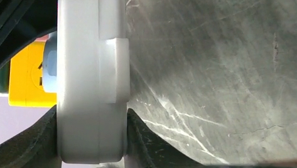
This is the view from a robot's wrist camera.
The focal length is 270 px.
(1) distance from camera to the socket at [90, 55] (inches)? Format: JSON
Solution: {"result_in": 4.5}
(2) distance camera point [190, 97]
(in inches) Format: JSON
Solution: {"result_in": 9.3}
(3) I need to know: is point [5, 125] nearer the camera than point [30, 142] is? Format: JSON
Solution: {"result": false}
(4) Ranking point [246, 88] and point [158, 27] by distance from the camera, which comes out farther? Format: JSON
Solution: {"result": "point [158, 27]"}
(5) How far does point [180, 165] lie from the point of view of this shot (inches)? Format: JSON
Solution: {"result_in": 3.0}
